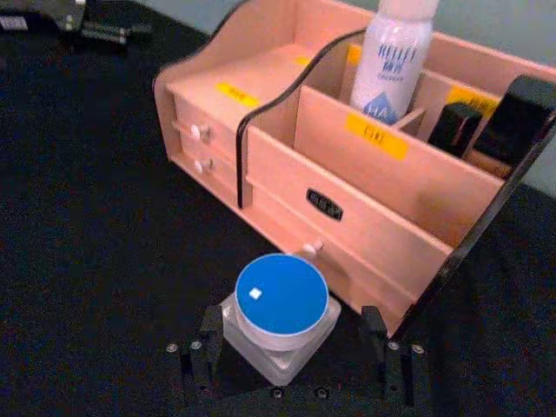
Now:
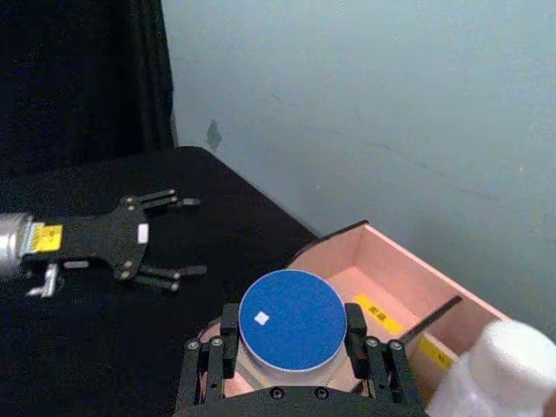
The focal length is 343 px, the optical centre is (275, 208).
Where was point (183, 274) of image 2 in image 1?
[129, 31]
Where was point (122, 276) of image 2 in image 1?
[66, 27]
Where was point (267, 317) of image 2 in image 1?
moved
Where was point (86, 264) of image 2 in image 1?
[24, 23]
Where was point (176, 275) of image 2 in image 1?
[122, 32]
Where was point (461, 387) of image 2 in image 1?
[373, 26]
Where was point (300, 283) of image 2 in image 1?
moved
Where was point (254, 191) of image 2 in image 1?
[194, 30]
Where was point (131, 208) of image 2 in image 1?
out of view
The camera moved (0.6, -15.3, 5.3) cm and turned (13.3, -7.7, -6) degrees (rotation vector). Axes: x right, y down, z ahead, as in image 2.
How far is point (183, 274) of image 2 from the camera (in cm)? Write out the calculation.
Same point in image 1: (129, 31)
Lens distortion: small
Without the rotation = (129, 31) rotated by (-13.3, 7.7, 6) degrees = (203, 118)
Parallax in y = 118 − 274 = -156 px
Pixels from centre = 118 − 208 = -90 px
Depth = (focal length × move down − pixels from centre × move ahead) / parallax = (343 × (-15.3) − (-90) × 5.3) / (-156) = (-5247.9 − (-477)) / (-156) = -4770.9 / (-156) = 30.6 cm
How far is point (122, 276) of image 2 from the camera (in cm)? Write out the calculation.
Same point in image 1: (66, 27)
Lens distortion: small
Without the rotation = (66, 27) rotated by (-13.3, 7.7, 6) degrees = (153, 112)
Parallax in y = 112 − 276 = -164 px
Pixels from centre = 112 − 208 = -96 px
Depth = (focal length × move down − pixels from centre × move ahead) / parallax = (343 × (-15.3) − (-96) × 5.3) / (-164) = (-5247.9 − (-508.8)) / (-164) = -4739.1 / (-164) = 28.9 cm
